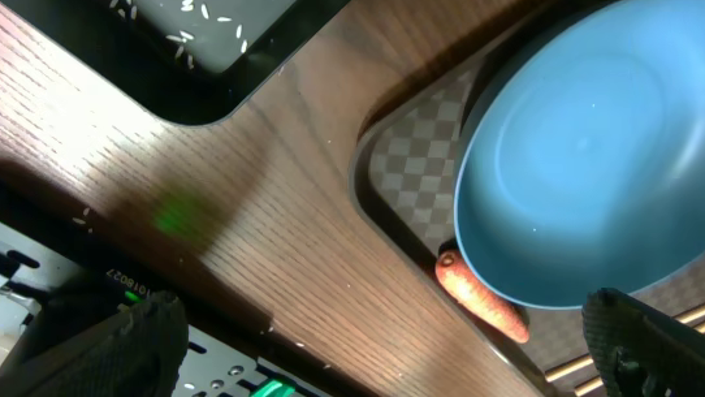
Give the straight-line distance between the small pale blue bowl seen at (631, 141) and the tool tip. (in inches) About 9.7 in.
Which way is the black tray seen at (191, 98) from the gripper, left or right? Left.
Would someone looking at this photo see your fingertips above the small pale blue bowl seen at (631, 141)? No.
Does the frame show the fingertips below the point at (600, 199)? Yes.
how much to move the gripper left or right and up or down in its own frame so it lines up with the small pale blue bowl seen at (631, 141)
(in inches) Right: 6.4 in; down: 1.4 in.
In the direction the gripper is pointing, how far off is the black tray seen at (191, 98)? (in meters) About 0.120 m.
